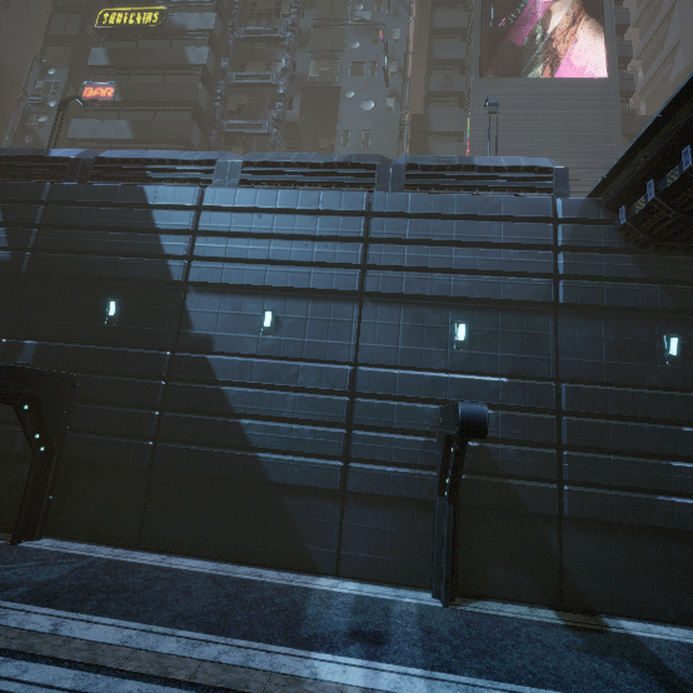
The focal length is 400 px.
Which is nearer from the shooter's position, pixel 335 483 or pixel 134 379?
pixel 335 483

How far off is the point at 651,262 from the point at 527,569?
965 centimetres

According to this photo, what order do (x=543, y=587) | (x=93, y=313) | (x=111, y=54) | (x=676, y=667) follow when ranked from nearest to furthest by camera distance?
1. (x=676, y=667)
2. (x=543, y=587)
3. (x=93, y=313)
4. (x=111, y=54)

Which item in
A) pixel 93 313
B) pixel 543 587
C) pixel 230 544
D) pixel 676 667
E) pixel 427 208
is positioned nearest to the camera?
pixel 676 667

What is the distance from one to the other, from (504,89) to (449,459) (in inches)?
1038

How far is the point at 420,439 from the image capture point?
1174 centimetres

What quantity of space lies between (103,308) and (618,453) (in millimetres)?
16791

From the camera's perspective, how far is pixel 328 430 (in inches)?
476

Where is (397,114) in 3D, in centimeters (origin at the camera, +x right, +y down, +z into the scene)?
(367, -1676, 2791)

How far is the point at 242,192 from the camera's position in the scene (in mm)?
13849

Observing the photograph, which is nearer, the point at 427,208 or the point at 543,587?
the point at 543,587

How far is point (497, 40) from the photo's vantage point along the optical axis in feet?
139

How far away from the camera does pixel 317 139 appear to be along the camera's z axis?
33.4 m

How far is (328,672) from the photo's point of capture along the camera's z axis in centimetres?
741

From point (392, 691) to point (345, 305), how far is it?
30.4 feet

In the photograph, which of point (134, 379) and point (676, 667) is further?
point (134, 379)

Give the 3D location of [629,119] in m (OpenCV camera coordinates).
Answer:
(20.26, -16.27, 27.44)

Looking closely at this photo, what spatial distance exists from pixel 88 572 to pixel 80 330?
7.51m

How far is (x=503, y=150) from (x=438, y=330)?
18.8 m

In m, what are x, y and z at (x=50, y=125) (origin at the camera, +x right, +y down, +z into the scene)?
(-21.95, -16.48, 29.30)

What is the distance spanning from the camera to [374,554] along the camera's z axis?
1155 cm

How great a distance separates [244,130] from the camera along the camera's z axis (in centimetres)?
2683

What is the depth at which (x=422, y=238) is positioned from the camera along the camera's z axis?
42.0ft
